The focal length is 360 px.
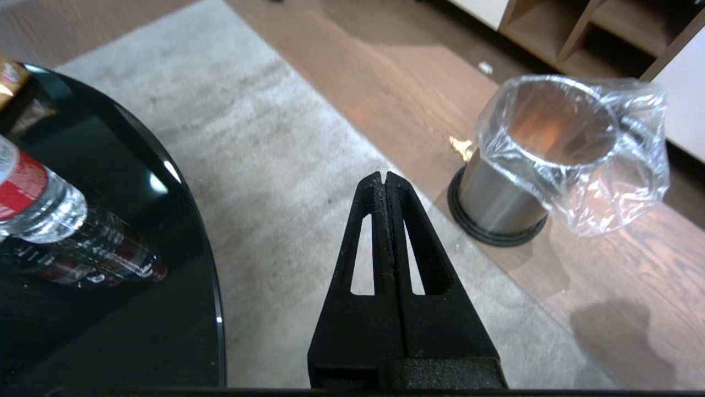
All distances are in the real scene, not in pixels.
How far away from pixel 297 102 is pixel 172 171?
698 mm

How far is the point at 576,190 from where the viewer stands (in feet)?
1.832

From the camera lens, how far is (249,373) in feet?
2.342

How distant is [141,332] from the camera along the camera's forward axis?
12.90 inches

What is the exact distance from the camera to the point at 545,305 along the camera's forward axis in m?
0.759

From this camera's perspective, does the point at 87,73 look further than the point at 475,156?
Yes

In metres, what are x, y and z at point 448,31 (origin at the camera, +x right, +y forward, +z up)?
(0.325, 1.191, 0.586)

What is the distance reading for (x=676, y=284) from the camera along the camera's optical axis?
773 mm

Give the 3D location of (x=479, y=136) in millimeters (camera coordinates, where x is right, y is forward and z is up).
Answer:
(212, 594, 116)

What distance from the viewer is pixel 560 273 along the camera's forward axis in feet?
2.591

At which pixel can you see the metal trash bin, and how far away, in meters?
(496,204), 0.742 meters

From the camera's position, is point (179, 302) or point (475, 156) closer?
point (179, 302)

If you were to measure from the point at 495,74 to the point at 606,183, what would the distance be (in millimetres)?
642

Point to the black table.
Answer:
[110, 259]

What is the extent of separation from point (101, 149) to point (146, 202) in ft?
0.336

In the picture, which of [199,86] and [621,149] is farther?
[199,86]

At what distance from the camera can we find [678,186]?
87.9 centimetres

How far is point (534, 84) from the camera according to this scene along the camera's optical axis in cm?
64.9

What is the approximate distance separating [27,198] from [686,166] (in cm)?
129.0
